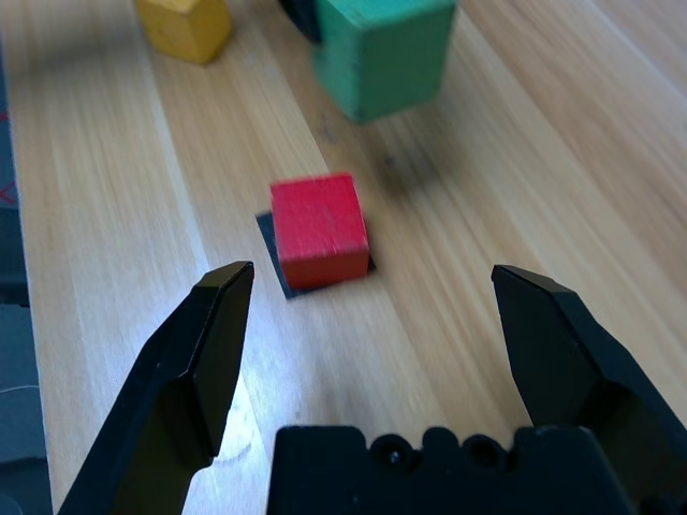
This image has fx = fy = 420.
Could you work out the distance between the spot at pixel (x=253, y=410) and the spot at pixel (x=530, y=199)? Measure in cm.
19
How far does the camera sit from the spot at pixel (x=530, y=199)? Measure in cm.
25
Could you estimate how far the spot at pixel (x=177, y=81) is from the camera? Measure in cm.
29
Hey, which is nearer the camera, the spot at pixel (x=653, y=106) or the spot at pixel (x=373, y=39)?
spot at pixel (x=373, y=39)
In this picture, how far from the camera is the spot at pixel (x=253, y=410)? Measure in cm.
20
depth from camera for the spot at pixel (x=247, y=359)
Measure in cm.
21
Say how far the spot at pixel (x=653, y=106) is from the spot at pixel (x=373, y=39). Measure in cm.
23
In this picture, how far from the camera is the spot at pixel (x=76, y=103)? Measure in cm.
28
